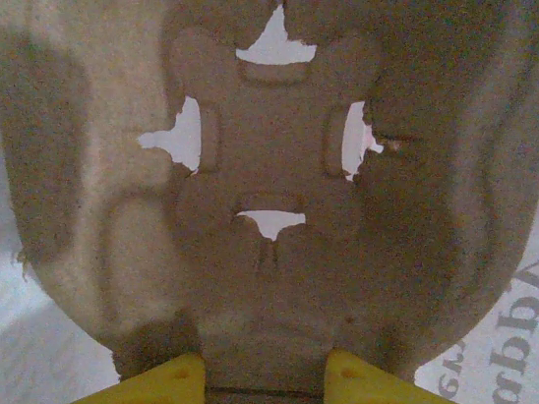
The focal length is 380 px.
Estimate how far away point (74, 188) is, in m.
0.082
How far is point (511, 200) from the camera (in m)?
0.073
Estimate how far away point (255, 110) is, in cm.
10.9
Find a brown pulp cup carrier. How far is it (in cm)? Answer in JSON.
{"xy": [268, 177], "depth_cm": 11.6}
